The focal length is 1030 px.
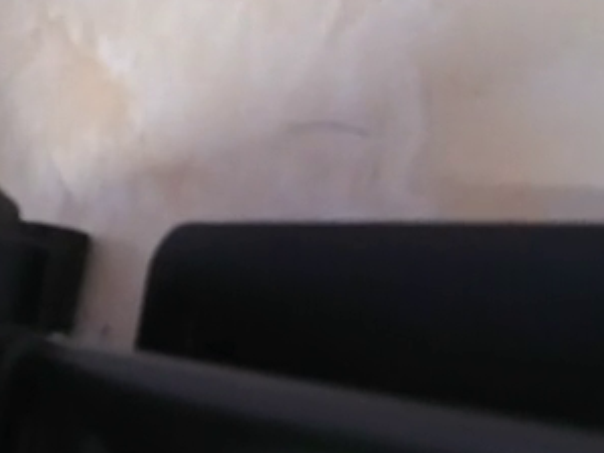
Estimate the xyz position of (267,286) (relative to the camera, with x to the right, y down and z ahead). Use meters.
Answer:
(-0.005, 0.008, 0.141)

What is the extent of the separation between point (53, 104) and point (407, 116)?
0.10m

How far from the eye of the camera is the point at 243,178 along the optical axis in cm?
16.6

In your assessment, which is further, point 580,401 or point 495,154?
point 495,154

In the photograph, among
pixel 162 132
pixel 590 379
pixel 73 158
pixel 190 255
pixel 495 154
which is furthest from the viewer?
pixel 73 158

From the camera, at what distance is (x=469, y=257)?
118mm

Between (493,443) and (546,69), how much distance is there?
59 millimetres

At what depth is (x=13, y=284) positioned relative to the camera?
11.9 cm

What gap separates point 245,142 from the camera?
0.552ft

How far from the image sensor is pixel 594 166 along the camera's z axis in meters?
0.12

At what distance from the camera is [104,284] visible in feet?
0.62

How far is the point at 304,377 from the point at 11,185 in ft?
0.38

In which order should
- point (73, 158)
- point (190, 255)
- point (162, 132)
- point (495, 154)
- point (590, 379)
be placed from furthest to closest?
point (73, 158)
point (162, 132)
point (190, 255)
point (495, 154)
point (590, 379)

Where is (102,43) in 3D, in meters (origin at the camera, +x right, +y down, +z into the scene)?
(-0.041, -0.038, 0.210)

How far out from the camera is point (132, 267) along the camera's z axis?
0.18 meters

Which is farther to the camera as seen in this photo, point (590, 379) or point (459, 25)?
point (459, 25)

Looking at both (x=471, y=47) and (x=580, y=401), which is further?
(x=471, y=47)

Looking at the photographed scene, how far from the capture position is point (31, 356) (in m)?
0.11

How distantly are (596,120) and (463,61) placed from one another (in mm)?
24

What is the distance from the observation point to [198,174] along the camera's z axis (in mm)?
175

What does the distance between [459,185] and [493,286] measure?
0.074 ft

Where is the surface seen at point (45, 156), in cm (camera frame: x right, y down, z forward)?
(-5.5, -1.5, 21.6)

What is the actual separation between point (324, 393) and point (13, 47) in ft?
0.57
